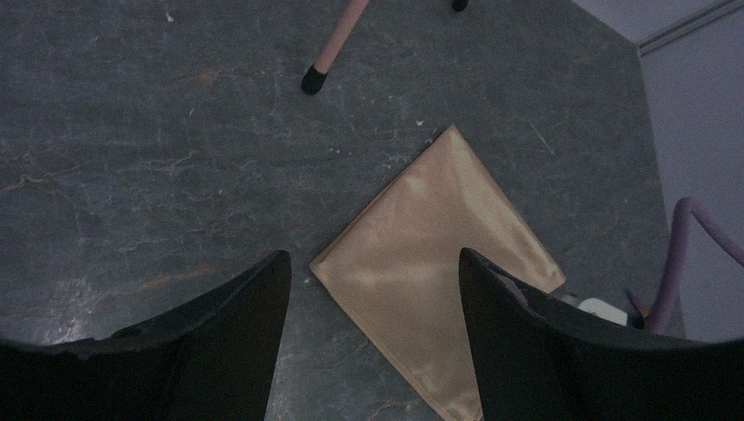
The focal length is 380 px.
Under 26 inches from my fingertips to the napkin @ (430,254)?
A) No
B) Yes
B) Yes
